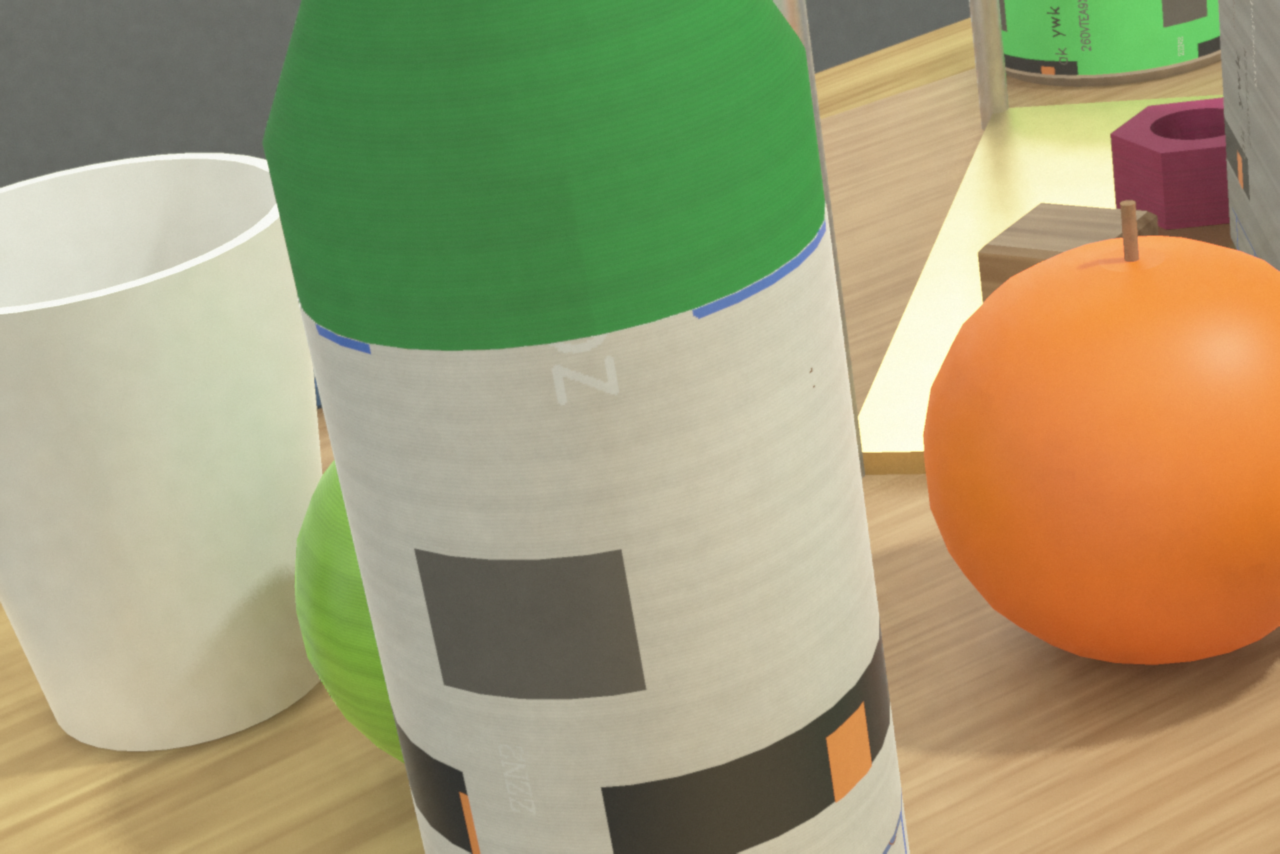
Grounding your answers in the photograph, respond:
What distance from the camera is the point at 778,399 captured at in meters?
0.28

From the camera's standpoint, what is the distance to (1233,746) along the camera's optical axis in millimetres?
390

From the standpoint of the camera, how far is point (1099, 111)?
0.68m

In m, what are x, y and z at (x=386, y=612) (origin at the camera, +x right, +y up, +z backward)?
(-0.033, -0.024, -0.302)

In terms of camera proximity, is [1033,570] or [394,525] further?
[1033,570]

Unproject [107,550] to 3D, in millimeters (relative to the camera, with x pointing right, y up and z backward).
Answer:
(-95, -22, -418)

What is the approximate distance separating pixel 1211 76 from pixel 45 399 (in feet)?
1.39

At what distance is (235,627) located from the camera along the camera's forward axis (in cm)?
43.4

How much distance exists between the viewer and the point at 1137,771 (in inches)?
15.25

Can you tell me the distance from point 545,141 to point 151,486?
0.17 meters

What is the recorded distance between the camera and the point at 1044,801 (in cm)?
38.4

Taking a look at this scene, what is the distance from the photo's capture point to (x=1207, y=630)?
39.0cm

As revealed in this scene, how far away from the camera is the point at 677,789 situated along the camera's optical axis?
29.5 centimetres

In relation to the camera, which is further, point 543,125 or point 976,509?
point 976,509

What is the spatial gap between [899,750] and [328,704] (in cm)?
11.4

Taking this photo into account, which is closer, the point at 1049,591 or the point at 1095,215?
the point at 1049,591

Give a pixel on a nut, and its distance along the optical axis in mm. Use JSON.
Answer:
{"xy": [1174, 163], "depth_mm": 580}

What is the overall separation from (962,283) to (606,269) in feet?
1.05
